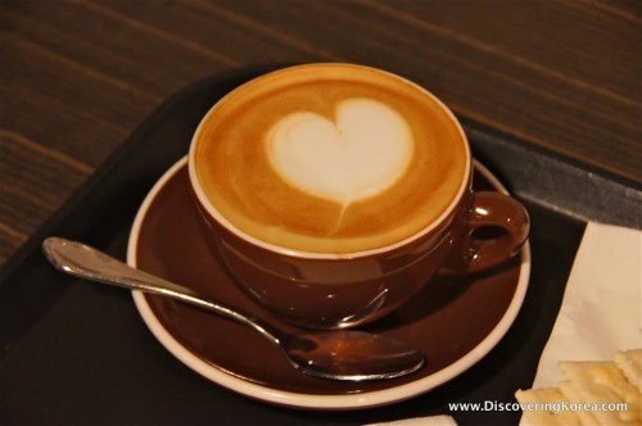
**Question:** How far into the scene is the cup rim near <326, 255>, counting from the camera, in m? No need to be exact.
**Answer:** Estimated at 0.38 metres.

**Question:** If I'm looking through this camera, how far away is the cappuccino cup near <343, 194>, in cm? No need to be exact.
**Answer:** I'd say 40 centimetres.

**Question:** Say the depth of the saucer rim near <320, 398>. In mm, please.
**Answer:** It's 388 millimetres away.

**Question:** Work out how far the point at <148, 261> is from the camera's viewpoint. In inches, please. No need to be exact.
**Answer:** Estimated at 17 inches.

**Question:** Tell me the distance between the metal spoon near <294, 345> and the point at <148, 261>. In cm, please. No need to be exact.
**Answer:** Best guess: 7 centimetres.

